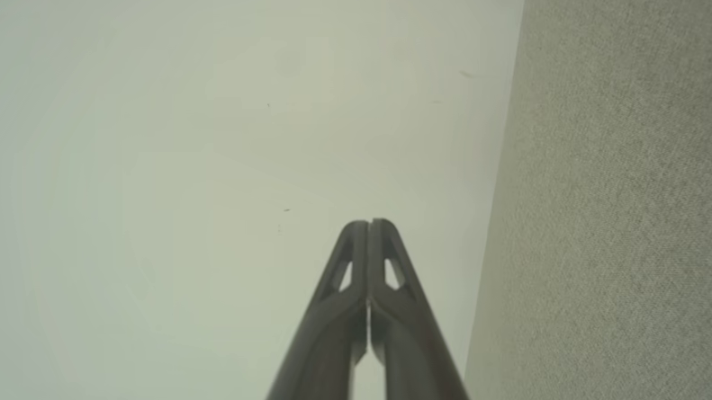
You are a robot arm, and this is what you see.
What depth does the camera see point (427, 56) at? No need to be exact.
Point (427, 56) sits about 51 centimetres away.

From where this photo was taken, how far away is point (590, 256)? No need to be exact.
Looks like 23 centimetres.

Estimate the camera's range to point (145, 125). No need to be exact.
I'd say 55 centimetres.

Tell me the distance from the viewpoint to point (702, 397). No need to be exact.
15 centimetres.

Depth comparison between point (284, 120) and point (707, 323): which is farther?
Point (284, 120) is the more distant one.

For this image, determine the depth of point (707, 391). No need to be exact.
Point (707, 391) sits about 15 centimetres away.

How far apart are point (702, 397) and point (284, 120) in real space, point to point? No need to be exact.
That's roughly 50 centimetres.

